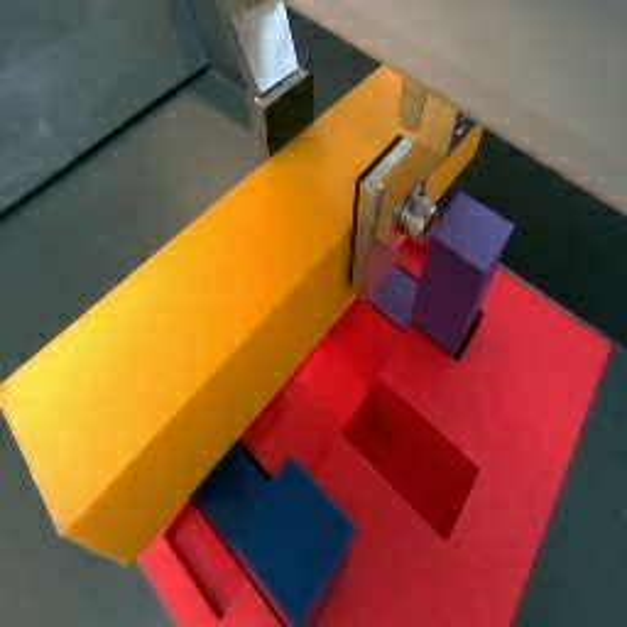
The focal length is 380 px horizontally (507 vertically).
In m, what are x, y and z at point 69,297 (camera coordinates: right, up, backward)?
(-0.197, 0.010, -0.315)

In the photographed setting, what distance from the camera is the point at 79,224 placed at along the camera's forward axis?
0.353 m

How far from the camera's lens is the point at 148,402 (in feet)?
0.296

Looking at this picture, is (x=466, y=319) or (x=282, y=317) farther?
(x=466, y=319)

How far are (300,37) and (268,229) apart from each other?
277mm

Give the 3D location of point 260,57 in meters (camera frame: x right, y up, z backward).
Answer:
(-0.015, 0.061, -0.121)

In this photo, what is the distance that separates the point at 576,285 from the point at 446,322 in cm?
14.7

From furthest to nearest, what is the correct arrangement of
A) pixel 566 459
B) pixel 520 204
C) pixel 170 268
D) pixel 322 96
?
pixel 322 96 > pixel 520 204 > pixel 566 459 > pixel 170 268

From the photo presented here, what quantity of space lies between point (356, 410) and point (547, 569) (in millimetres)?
130

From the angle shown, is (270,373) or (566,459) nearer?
(270,373)

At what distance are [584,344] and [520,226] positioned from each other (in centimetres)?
9.7

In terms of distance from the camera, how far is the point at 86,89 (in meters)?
0.394

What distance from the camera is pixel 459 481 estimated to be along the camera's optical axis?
0.209 m

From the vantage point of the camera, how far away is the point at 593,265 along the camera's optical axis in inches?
10.55

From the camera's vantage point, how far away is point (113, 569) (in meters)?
0.224

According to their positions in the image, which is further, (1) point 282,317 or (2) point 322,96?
(2) point 322,96

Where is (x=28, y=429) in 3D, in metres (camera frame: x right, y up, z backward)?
(-0.064, -0.020, -0.086)

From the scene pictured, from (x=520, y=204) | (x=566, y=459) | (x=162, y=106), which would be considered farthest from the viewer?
(x=162, y=106)

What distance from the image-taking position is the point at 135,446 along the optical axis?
0.280 ft

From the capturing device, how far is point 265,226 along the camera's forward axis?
0.393 feet

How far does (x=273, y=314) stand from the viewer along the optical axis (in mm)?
106

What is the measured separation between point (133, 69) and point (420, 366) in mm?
394

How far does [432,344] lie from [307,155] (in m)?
0.126
